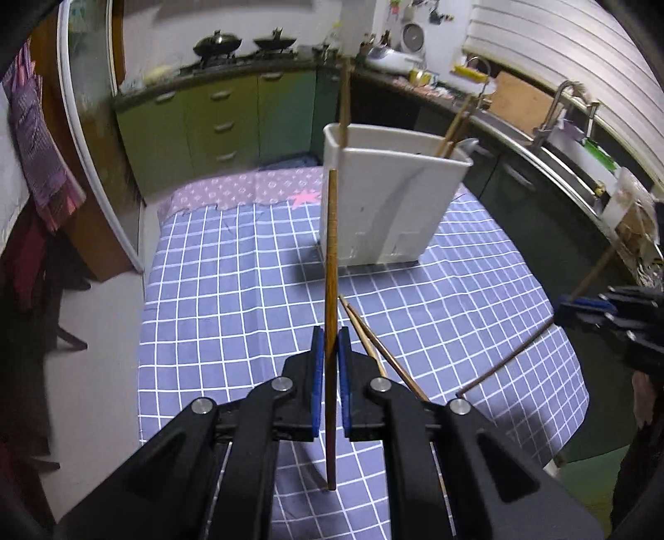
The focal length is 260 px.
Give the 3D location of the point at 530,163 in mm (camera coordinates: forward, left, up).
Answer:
(555, -626, 339)

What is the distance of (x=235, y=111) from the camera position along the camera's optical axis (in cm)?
125.7

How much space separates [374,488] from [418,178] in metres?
0.291

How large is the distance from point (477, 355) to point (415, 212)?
0.184 metres

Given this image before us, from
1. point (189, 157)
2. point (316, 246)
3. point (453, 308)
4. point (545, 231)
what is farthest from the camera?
point (189, 157)

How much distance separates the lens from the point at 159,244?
31.1 cm

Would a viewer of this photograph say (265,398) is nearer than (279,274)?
Yes

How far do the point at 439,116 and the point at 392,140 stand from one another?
0.798 m

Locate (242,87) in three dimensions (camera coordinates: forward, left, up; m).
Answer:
(1.152, 0.512, 1.094)

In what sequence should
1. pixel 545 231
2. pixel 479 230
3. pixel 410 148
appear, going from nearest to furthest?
1. pixel 410 148
2. pixel 479 230
3. pixel 545 231

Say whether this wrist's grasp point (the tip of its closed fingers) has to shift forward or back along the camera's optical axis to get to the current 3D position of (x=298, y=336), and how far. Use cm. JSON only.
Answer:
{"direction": "forward", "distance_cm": 12.5}

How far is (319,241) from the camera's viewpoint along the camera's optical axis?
13.38 inches

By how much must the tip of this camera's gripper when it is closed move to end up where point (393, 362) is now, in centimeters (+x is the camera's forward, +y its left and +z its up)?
(11.2, -6.5, -5.6)

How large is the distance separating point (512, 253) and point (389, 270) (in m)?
0.264

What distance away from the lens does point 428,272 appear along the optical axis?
0.325 meters

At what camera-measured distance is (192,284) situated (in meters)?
0.280

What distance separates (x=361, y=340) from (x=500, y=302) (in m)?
0.222

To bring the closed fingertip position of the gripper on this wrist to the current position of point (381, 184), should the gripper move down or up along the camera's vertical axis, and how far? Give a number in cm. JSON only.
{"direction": "up", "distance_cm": 11.5}

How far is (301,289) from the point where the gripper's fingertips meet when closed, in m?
0.164

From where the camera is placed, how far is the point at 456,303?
29.8cm

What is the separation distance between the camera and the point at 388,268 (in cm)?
32.3

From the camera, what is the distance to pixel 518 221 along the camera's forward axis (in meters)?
0.679

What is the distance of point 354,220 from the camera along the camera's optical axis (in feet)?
0.836

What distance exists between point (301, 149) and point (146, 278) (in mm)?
1381

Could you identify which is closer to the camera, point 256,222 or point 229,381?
point 229,381

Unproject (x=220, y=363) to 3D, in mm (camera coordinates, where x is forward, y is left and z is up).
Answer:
(228, 108, -90)

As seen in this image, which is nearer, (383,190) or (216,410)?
(216,410)
